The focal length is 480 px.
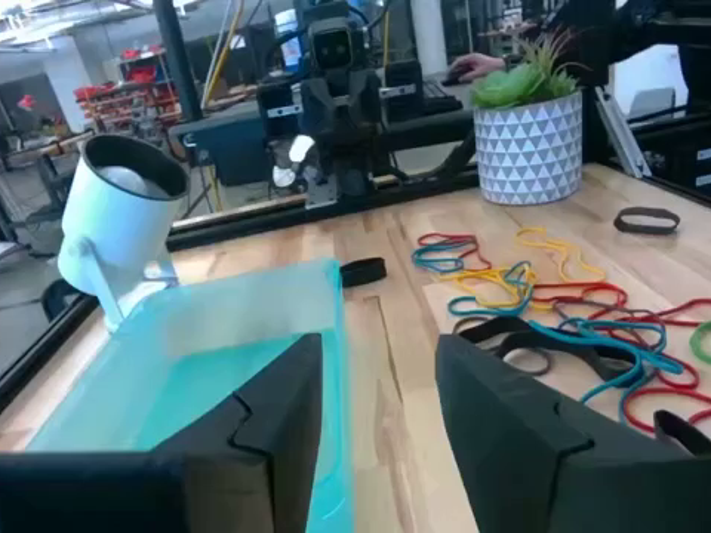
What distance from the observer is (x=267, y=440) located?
0.06 meters

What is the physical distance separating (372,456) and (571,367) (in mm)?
125

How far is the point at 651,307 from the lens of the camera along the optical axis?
1.006 feet

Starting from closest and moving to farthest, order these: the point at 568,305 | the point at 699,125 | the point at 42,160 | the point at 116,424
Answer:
the point at 116,424 → the point at 568,305 → the point at 699,125 → the point at 42,160

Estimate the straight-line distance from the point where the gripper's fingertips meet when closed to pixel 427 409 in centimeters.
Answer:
17.2

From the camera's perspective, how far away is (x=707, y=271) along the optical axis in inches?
12.87

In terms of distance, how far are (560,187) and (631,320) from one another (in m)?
0.28

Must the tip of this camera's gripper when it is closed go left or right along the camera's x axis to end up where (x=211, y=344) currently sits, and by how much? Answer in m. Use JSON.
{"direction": "left", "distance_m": 0.115}

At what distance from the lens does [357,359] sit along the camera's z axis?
0.31m

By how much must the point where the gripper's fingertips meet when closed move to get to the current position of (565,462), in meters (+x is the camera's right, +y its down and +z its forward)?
(0.019, 0.004, -0.051)

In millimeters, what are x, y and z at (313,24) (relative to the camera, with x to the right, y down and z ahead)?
(-41, -232, 458)

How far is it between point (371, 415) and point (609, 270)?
0.20 meters

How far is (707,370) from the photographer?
259 mm

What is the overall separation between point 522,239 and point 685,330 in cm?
14.5

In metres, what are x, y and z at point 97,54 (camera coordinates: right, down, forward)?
(-1.811, -1.489, 3.275)

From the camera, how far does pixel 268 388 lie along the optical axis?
76 mm

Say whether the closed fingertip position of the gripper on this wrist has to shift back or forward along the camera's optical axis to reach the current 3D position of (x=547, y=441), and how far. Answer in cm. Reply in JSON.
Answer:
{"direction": "back", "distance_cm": 4.7}

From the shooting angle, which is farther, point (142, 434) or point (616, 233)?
point (616, 233)

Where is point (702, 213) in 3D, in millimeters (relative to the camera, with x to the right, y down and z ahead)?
(276, -42, 390)

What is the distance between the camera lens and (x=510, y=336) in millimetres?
301

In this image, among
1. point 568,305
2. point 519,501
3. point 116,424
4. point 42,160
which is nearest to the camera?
point 519,501

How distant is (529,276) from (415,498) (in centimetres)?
19.6

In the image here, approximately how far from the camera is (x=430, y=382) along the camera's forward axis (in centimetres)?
28.5

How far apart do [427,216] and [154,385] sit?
28.4 cm

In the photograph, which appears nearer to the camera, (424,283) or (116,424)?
(116,424)

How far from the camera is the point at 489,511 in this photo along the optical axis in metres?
0.08

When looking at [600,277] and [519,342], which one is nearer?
[519,342]
